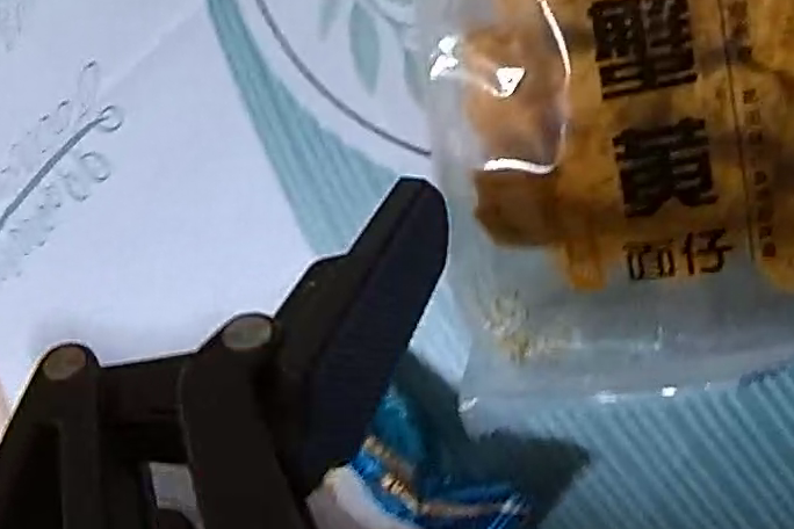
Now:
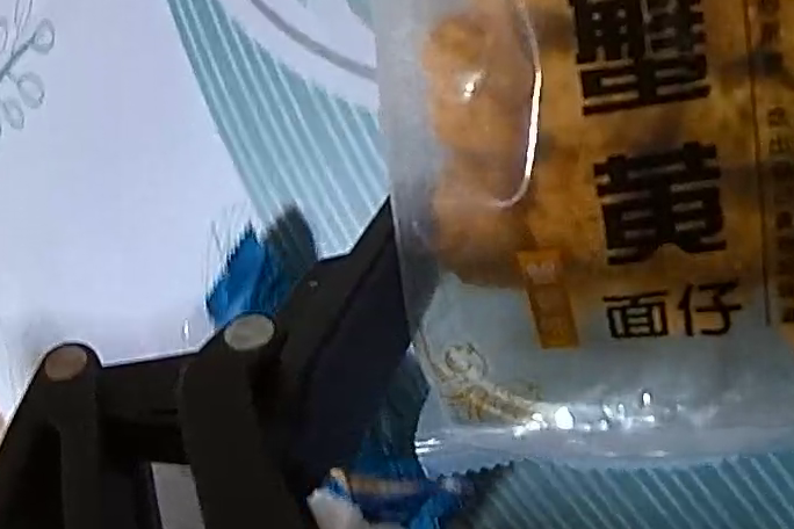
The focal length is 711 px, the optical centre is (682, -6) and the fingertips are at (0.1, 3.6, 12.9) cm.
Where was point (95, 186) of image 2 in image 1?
[161, 257]
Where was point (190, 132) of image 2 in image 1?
[261, 206]
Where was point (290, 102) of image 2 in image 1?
[360, 181]
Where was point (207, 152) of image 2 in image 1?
[278, 222]
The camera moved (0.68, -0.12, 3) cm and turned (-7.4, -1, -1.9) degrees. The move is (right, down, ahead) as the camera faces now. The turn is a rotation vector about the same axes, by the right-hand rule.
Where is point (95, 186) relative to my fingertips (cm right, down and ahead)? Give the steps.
In image 1: (161, 257)
Lens distortion: too large to triangulate
Depth ≈ 14.0 cm
Right of the camera ≈ -16.1 cm
Down from the camera ≈ 5.3 cm
From the fingertips = (right, down, depth) - fingertips = (-16.1, 5.3, 14.0) - (0.1, 3.6, 12.9) = (-16.2, 1.7, 1.1) cm
Between the fingers? no
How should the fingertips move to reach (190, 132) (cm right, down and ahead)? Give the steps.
In image 1: (261, 206)
Lens distortion: too large to triangulate
Depth ≈ 13.9 cm
Right of the camera ≈ -11.9 cm
Down from the camera ≈ 3.3 cm
From the fingertips = (right, down, depth) - fingertips = (-11.9, 3.3, 13.9) - (0.1, 3.6, 12.9) = (-12.0, -0.3, 1.0) cm
Between the fingers? no
